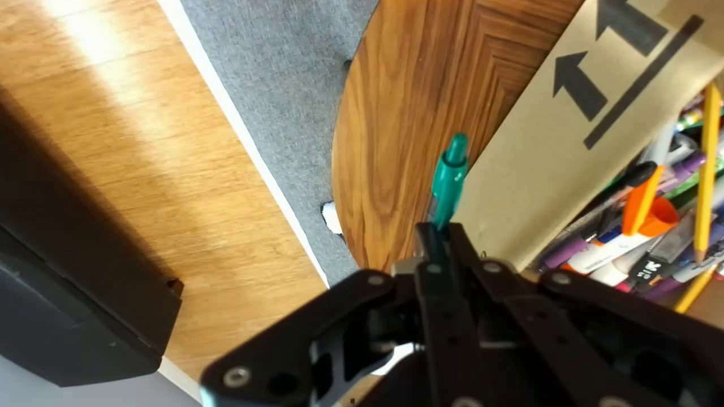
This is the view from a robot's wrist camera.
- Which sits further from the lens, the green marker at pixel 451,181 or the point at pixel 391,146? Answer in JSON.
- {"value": "point at pixel 391,146"}
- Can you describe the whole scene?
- A black gripper at the bottom of the view holds a green pen or marker over a round-edged wooden surface. To the right is a cardboard box with printed arrows, filled with colorful pens, markers and pencils. On the left are a light wood floor, a grey carpet-like area and a large dark object.
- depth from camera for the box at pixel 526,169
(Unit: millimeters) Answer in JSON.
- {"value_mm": 244}
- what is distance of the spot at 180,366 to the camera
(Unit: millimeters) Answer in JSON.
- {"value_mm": 2499}
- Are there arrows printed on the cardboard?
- Yes, there are two dark arrows printed on it.
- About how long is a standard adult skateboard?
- About 80 centimeters.
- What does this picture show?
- A black robotic gripper holds a green pen or marker above a wooden surface, next to a cardboard box full of pens and pencils.
